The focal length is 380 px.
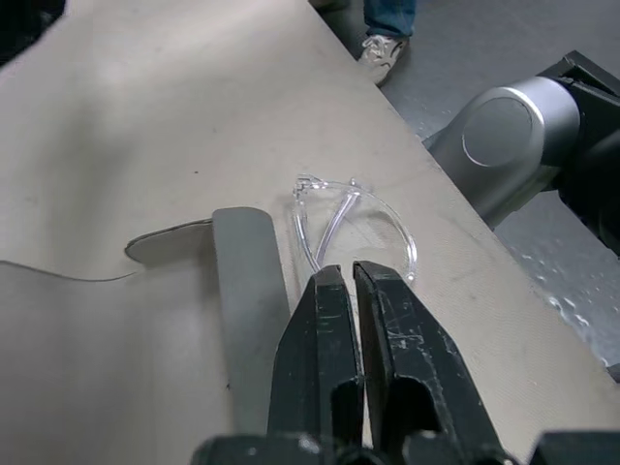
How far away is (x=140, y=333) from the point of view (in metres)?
0.160

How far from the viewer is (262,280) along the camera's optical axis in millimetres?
135

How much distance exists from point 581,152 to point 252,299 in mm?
258

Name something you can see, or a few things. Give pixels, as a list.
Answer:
- glasses [355, 218]

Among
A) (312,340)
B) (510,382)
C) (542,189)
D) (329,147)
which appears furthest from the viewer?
(542,189)

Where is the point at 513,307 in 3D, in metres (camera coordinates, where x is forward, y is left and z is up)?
(0.154, -0.083, -0.030)

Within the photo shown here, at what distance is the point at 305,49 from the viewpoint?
23.1 centimetres

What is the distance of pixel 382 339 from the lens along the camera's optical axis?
6.8cm

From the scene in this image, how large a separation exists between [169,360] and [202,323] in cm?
2.0

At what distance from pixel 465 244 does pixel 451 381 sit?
0.118 m

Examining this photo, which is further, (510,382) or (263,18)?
(263,18)

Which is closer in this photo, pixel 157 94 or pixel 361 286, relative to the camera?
pixel 361 286

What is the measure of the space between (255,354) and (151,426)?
6.0 centimetres

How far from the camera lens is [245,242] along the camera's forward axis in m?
0.141

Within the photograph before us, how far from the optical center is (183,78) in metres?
0.237

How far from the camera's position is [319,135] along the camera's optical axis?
0.672ft

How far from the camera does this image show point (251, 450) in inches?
1.93

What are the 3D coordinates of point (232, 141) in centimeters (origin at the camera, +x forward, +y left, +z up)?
(21.1, 4.3, 5.0)
